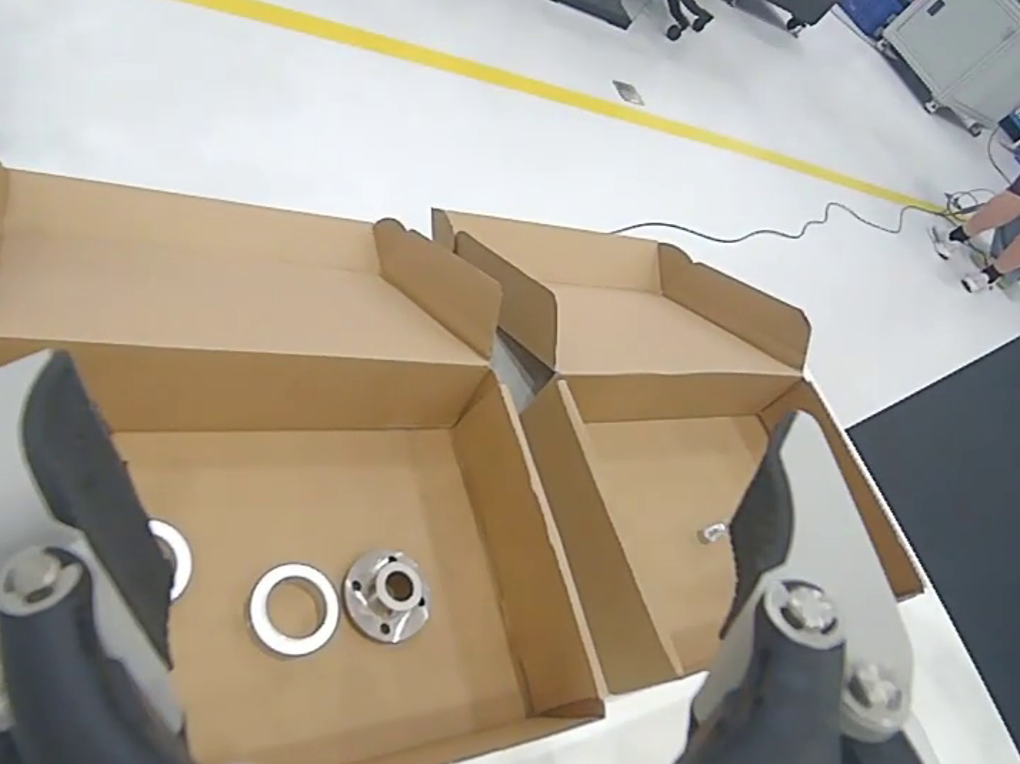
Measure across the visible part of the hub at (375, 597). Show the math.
Real size ≈ 5.2 cm
Edge pixels: (340, 597), (429, 597)
Size in the image = 429 − 340 = 89 px
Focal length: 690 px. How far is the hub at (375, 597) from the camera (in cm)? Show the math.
Distance from the camera = focal length × real size / size in the image = 690 × 5.2 / 89 = 40.3 cm
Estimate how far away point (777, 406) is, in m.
0.674
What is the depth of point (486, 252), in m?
0.576
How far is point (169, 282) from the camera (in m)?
0.472
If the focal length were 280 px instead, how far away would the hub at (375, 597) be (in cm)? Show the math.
Distance from the camera = focal length × real size / size in the image = 280 × 5.2 / 89 = 16.4 cm
